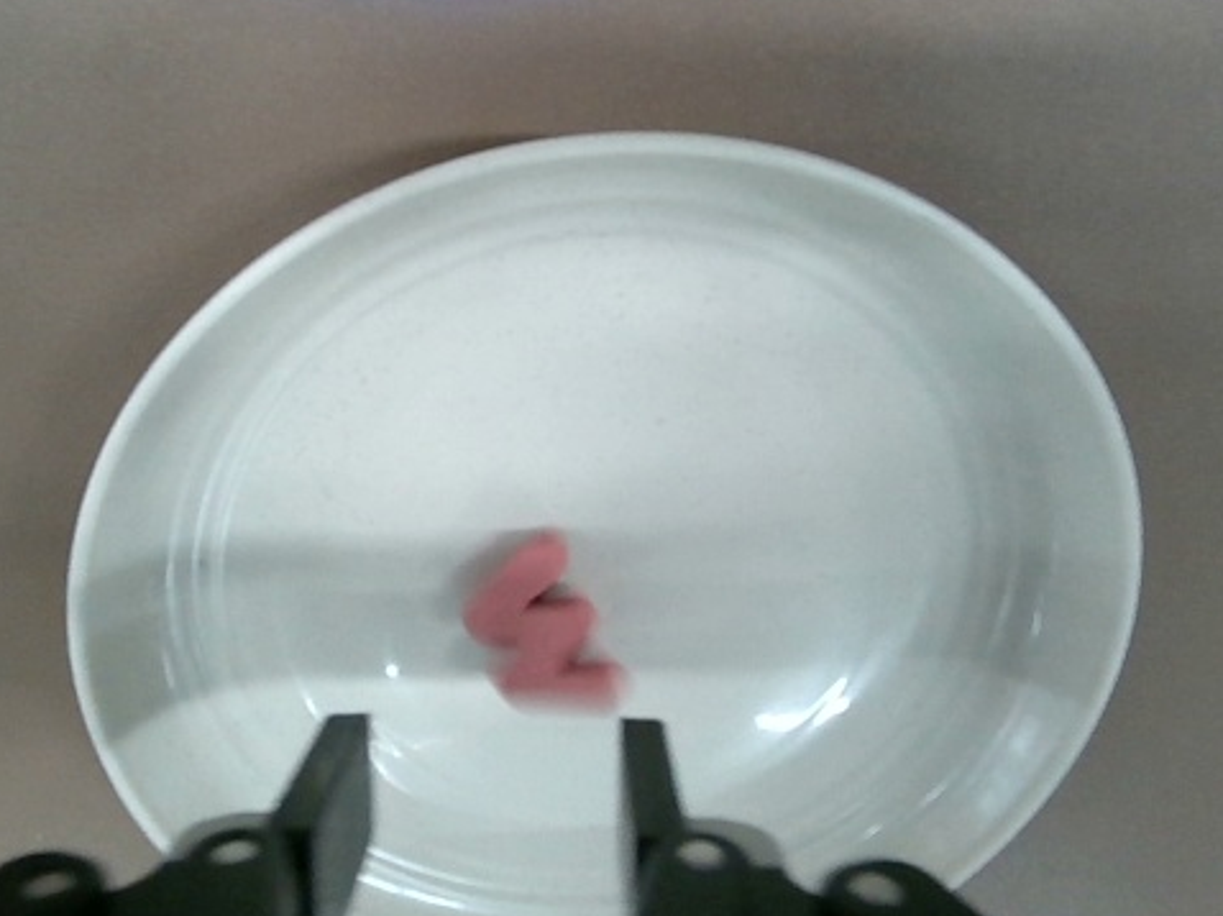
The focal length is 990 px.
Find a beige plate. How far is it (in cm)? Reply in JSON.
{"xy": [252, 387], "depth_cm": 17.1}
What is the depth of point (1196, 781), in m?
0.244
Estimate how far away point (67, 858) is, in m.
0.115
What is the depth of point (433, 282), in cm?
16.9
